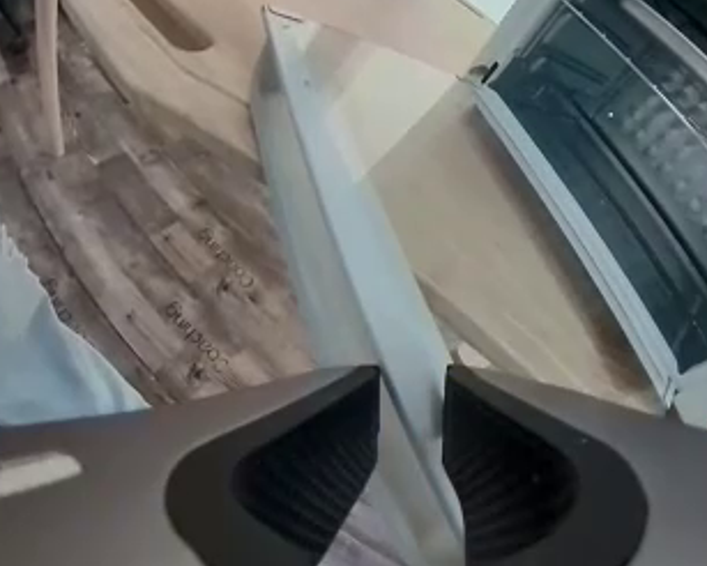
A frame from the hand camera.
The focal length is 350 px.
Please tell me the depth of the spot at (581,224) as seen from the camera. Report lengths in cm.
approx. 24.8 cm

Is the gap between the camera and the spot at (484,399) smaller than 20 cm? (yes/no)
yes

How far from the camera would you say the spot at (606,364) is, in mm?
approx. 232 mm

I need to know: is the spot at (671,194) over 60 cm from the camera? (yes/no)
no

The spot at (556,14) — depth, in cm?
approx. 21.5 cm

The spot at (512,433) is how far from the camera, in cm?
approx. 7.6 cm

